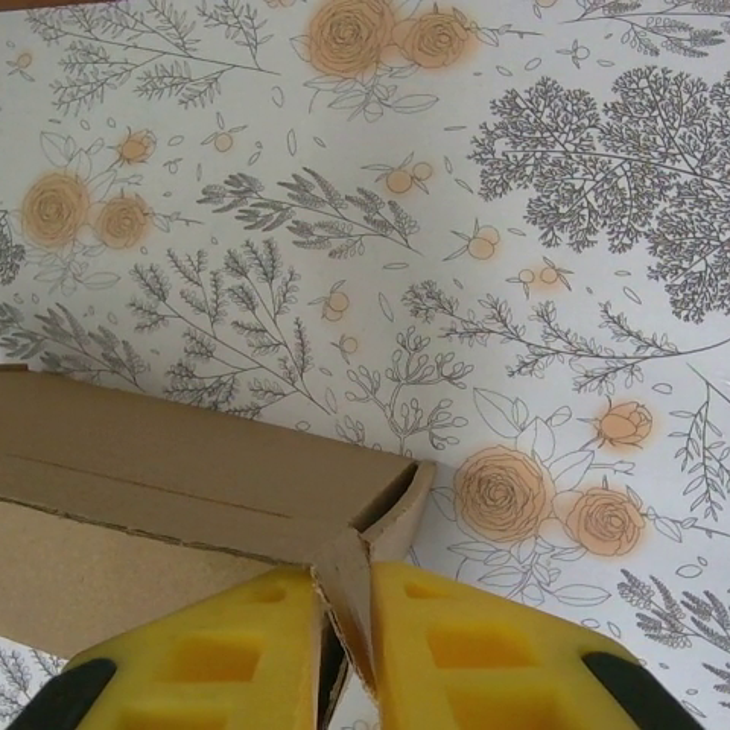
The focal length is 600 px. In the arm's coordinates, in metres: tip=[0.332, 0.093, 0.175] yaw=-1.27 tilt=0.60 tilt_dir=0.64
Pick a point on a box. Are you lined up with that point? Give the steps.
Box: at (76, 457)
Where the gripper would land if lowered straight down: (347, 589)
Gap right in the image ≈ -0.076 m
Gap up in the image ≈ 0.021 m
Image right, in the arm's axes = (cos(yaw), sin(yaw)) = (cos(-1.27), sin(-1.27)) = (0.296, -0.955)
Image up, in the arm's axes = (-sin(yaw), cos(yaw)) = (0.955, 0.296)
Move = gap right × image right + gap up × image up = -0.076 × (0.296, -0.955) + 0.021 × (0.955, 0.296) = (-0.002, 0.079) m
Goal = tip + move = (0.332, 0.093) + (-0.002, 0.079) = (0.330, 0.172) m
Length of the move = √((-0.002)² + 0.079²) = 0.079 m
Lined up (within 0.02 m)? 0.079 ≥ 0.02, so no
